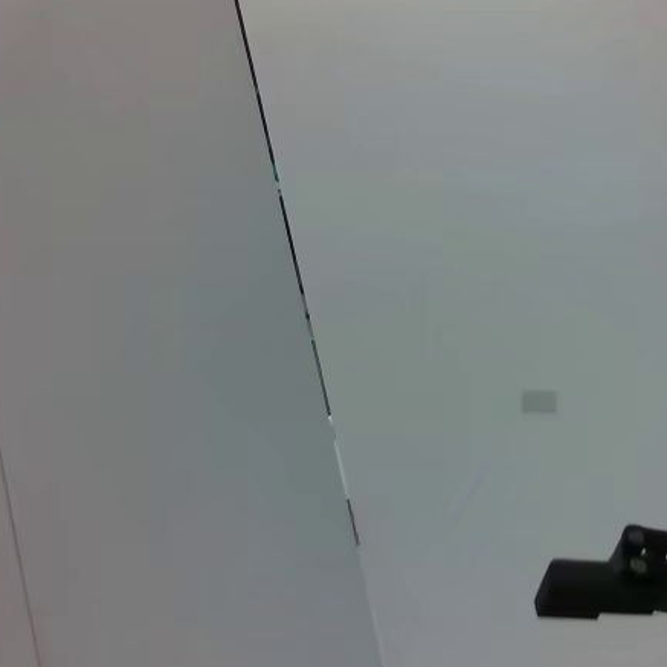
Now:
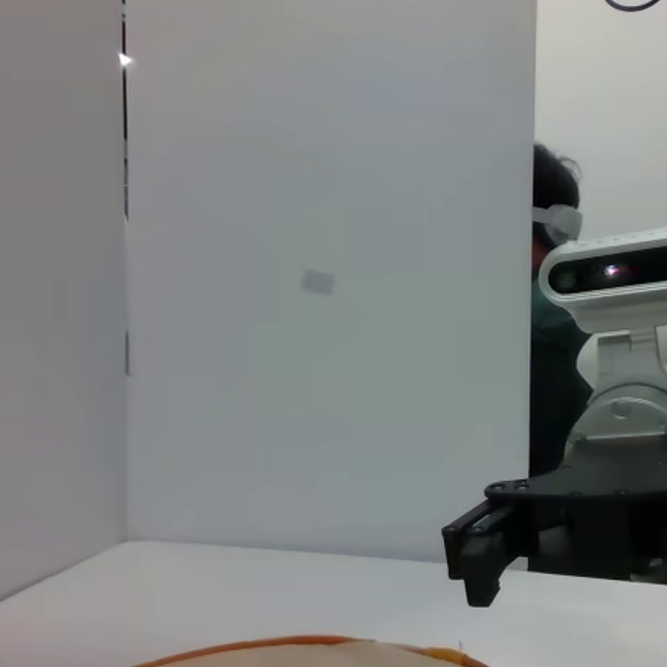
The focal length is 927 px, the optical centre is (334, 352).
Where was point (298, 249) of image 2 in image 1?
[509, 373]
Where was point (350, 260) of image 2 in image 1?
[570, 371]
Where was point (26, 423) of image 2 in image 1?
[277, 629]
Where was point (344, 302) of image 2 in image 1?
[575, 419]
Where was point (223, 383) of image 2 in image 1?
[464, 535]
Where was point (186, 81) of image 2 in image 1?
[353, 234]
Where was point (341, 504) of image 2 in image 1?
[633, 647]
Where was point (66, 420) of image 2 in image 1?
[314, 613]
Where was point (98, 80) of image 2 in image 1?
[268, 257]
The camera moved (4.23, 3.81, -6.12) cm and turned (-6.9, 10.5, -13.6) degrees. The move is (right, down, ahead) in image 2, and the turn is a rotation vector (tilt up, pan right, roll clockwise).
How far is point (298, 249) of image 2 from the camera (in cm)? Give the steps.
Match in image 1: (509, 373)
Lens distortion: small
Without the rotation = (509, 373) rotated by (6.9, -10.5, 13.6) degrees = (342, 283)
Disparity in x = 342 - 298 = 44 px
Pixels from centre = 342 - 334 = 8 px
Depth = (focal length × move right - pixels from centre × move ahead) / disparity = (927 × 4.23 - 8 × (-6.12)) / 44 = (3921.21 - (-48.96)) / 44 = 3970.17 / 44 = 90.2 cm
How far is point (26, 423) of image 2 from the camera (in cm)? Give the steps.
Match in image 1: (277, 629)
Lens distortion: small
Without the rotation = (277, 629) rotated by (6.9, -10.5, 13.6) degrees = (56, 478)
Disparity in y = 478 - 423 = 55 px
Pixels from centre = 478 - 352 = 126 px
Depth = (focal length × move down - pixels from centre × move ahead) / disparity = (927 × 3.81 - 126 × (-6.12)) / 55 = (3531.87 - (-771.12)) / 55 = 4302.99 / 55 = 78.2 cm
